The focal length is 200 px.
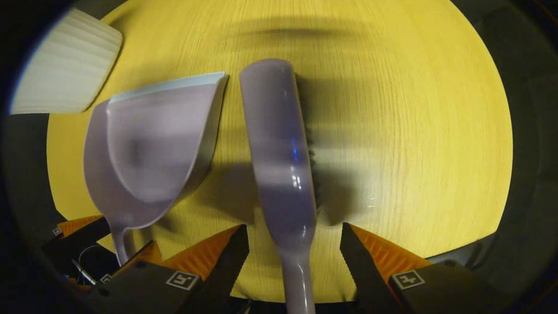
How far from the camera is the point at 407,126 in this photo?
13.3cm

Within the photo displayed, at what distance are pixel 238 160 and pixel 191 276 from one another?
0.11 m

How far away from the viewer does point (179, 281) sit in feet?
0.20

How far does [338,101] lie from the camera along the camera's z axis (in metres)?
0.14

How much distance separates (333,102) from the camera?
0.461ft

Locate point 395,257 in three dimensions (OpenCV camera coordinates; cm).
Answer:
(6.3, 6.3, 8.0)

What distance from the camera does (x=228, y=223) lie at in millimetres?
166

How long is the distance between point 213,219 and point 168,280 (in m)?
0.11

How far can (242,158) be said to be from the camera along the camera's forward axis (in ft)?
0.51

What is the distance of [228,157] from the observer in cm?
15.8

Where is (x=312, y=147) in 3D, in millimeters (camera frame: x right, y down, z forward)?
(25, -8, 147)

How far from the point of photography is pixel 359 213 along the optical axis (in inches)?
5.84

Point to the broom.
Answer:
(281, 148)
